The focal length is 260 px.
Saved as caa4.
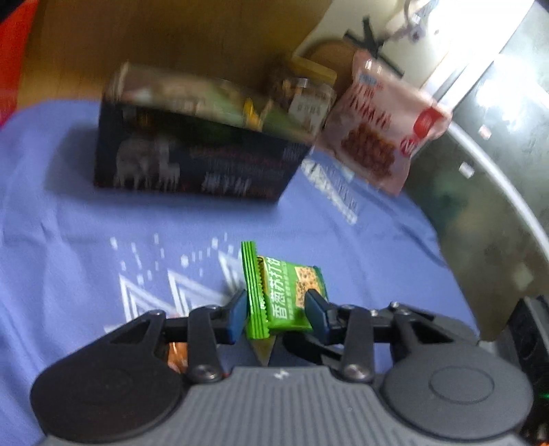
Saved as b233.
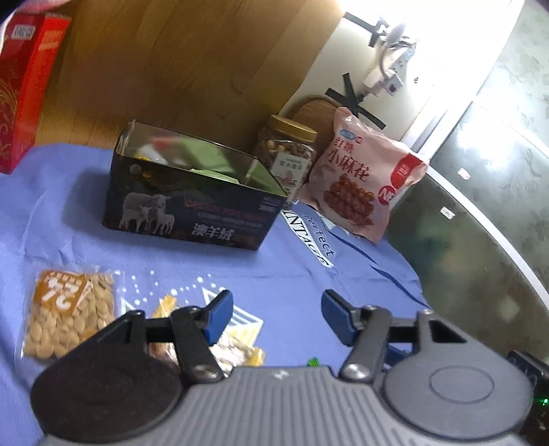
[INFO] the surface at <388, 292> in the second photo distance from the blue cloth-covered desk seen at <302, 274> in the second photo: 20.5 cm.
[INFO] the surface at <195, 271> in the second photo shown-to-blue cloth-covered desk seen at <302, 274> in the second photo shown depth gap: 8.8 cm.
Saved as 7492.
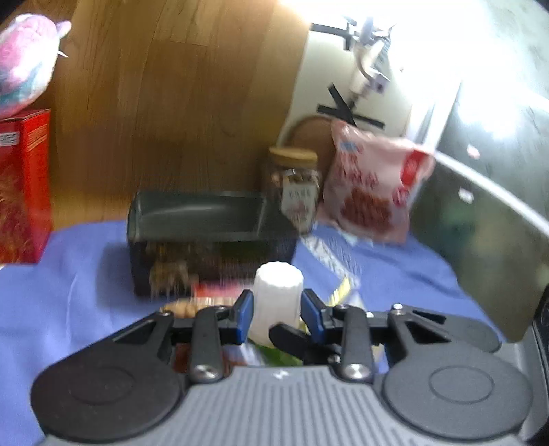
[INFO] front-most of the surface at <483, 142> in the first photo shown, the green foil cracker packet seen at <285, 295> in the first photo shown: The green foil cracker packet seen at <285, 295> in the first photo shown.
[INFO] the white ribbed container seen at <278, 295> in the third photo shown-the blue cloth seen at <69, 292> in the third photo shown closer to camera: The white ribbed container.
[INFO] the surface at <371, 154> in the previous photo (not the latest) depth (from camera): 47.8 cm.
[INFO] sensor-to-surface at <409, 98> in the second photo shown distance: 55.9 cm.
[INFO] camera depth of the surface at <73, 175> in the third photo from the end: 16.3 cm.
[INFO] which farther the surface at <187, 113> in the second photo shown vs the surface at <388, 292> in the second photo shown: The surface at <388, 292> in the second photo shown.
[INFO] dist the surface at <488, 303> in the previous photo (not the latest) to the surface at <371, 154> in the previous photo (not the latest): 46.4 cm.
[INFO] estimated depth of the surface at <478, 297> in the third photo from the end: 48.2 cm.
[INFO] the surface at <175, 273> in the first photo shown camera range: 16.9 cm.
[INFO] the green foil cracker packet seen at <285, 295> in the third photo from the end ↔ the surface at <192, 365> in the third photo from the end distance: 9.6 cm.
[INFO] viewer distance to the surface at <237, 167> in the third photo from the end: 22.7 cm.
